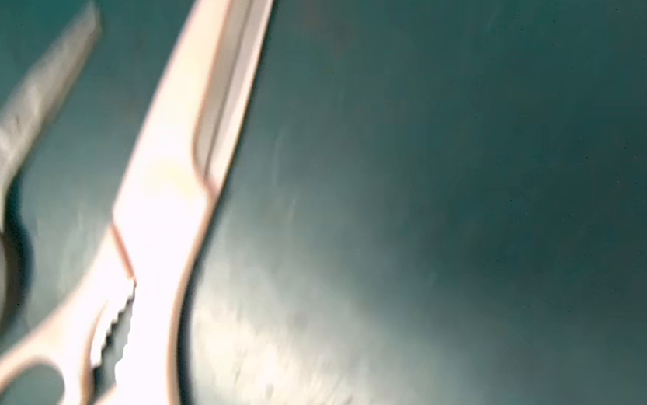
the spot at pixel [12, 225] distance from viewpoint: 17.4 cm
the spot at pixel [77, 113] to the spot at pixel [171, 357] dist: 7.5 cm
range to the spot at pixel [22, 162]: 17.1 cm
